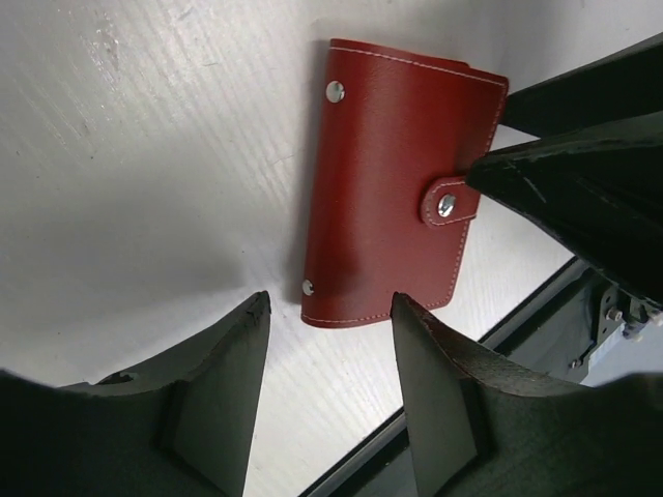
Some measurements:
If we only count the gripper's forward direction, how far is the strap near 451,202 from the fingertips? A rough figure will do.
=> 4 cm
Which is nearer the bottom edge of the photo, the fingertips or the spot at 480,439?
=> the spot at 480,439
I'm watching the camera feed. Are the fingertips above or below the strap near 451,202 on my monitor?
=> below
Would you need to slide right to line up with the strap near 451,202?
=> yes
